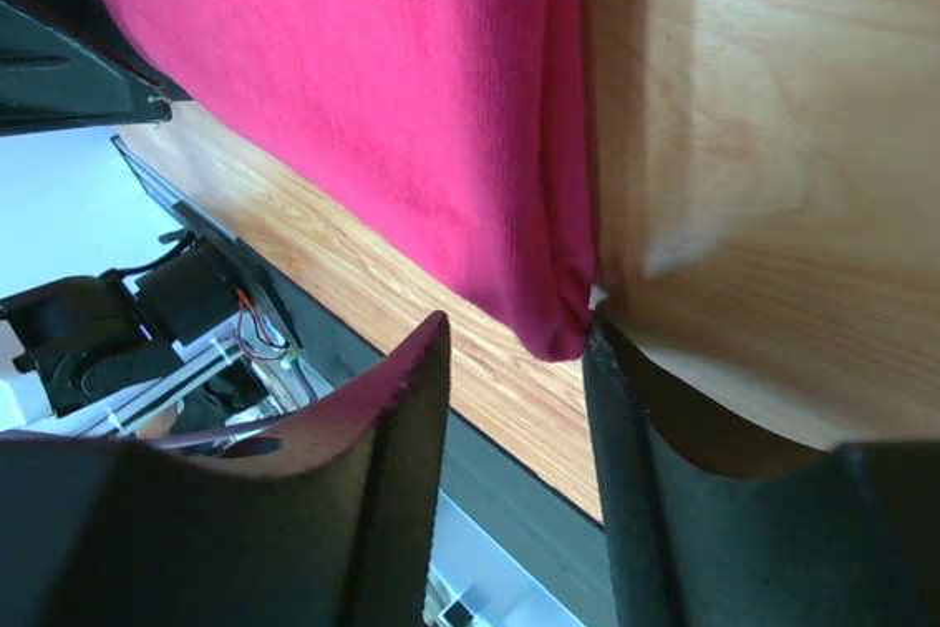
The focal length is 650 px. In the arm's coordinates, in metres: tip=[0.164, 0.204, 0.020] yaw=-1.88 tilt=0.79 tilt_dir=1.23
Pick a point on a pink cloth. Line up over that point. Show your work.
Pink cloth: at (367, 7)
Going straight down, the gripper lands at: (552, 300)
Error right in the picture ≈ -0.034 m
Error up in the picture ≈ 0.068 m
Picture right, in the arm's axes = (cos(yaw), sin(yaw)) = (cos(-1.88), sin(-1.88)) = (-0.304, -0.953)
Picture up, in the arm's axes = (-sin(yaw), cos(yaw)) = (0.953, -0.304)
Move = error right × picture right + error up × picture up = -0.034 × (-0.304, -0.953) + 0.068 × (0.953, -0.304) = (0.075, 0.012) m
Target = tip + move = (0.164, 0.204) + (0.075, 0.012) = (0.239, 0.216) m
Length of the move = √(0.075² + 0.012²) = 0.076 m
Already lined up (within 0.02 m)? 0.076 ≥ 0.02, so no
